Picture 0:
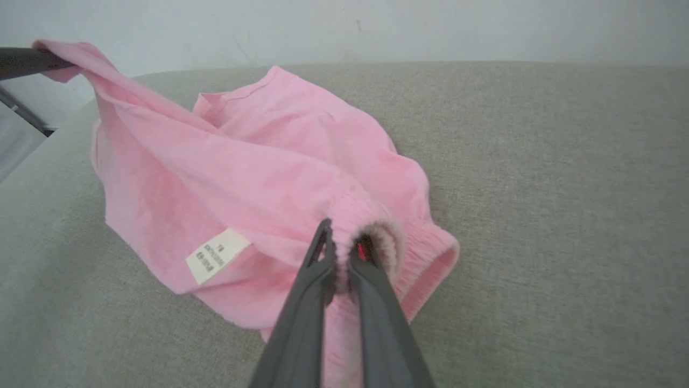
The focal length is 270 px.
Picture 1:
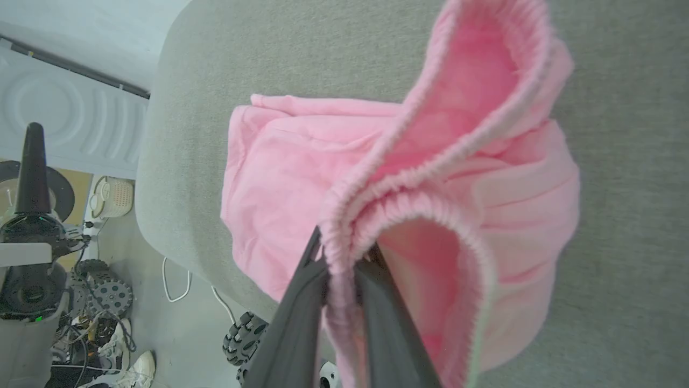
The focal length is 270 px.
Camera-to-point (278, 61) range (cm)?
~25.2 cm.

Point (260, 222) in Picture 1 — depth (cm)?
~23.5 cm.

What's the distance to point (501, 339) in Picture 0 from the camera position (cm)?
~13.7 cm.

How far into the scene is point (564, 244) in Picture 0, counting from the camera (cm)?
~15.6 cm.

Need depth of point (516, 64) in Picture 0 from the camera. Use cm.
~29.1 cm.

